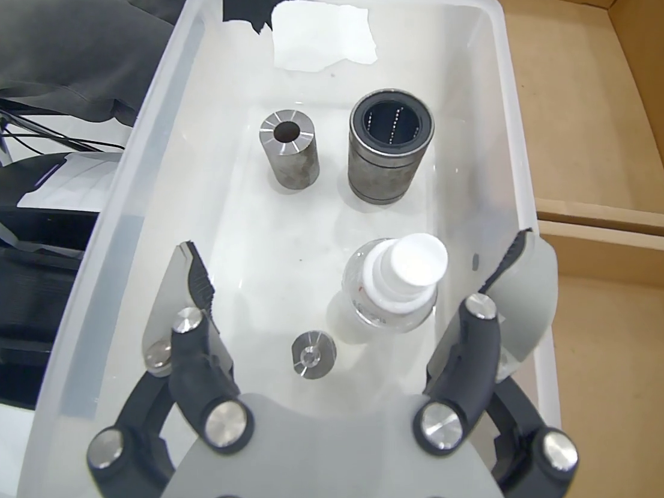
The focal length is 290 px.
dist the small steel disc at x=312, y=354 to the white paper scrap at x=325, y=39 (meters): 0.213
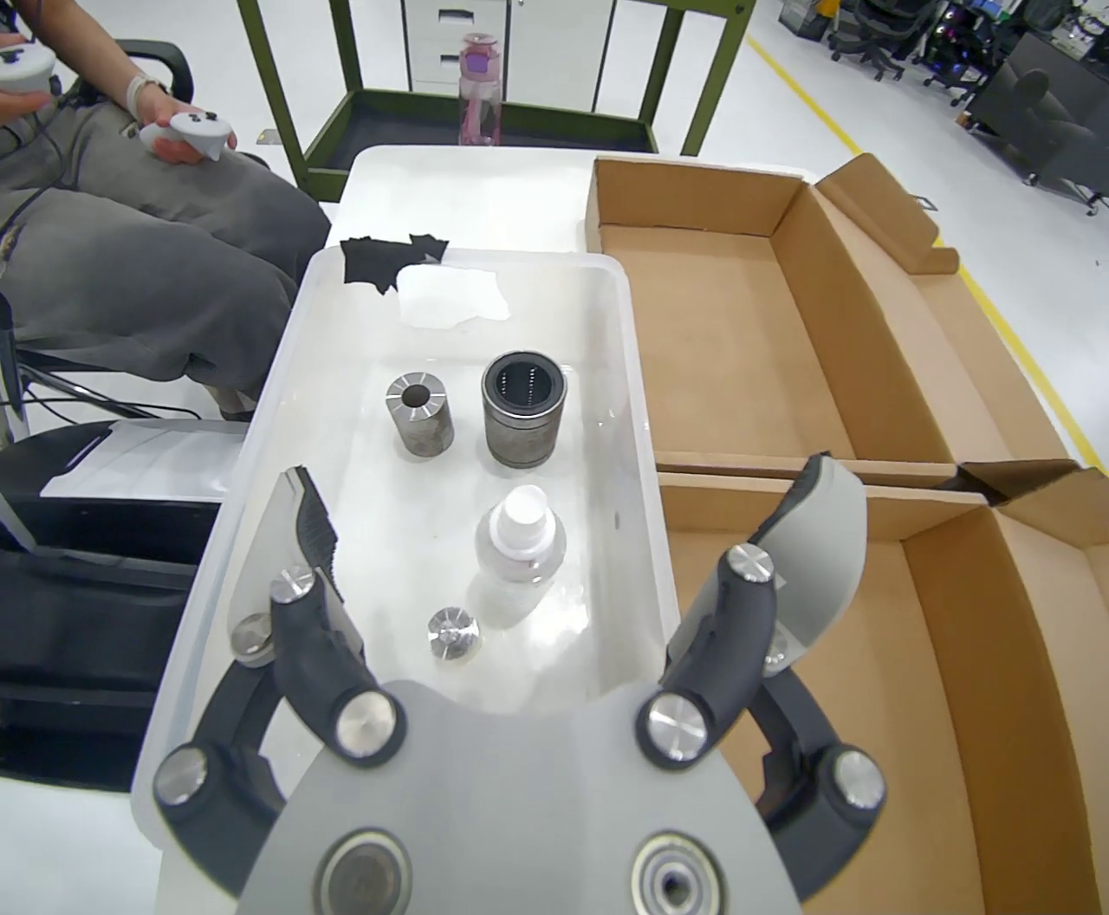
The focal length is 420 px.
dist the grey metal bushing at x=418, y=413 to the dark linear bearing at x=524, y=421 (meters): 0.070
